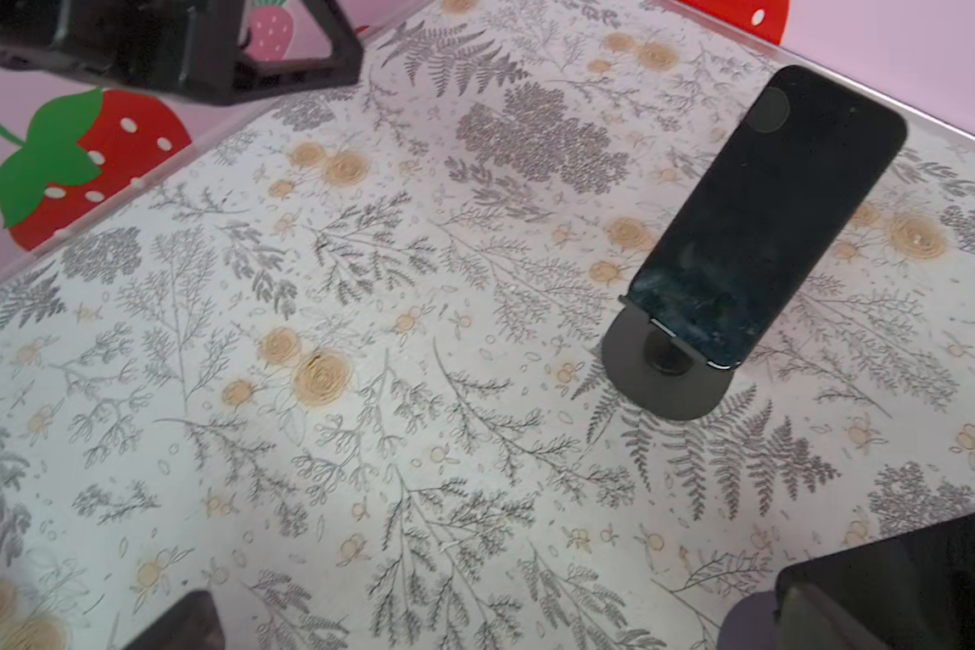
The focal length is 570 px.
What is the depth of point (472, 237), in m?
0.44
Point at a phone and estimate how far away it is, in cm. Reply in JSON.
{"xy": [812, 147], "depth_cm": 29.4}
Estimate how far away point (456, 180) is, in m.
0.47
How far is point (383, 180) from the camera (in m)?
0.48
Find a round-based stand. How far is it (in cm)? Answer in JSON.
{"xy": [654, 372], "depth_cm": 37.2}
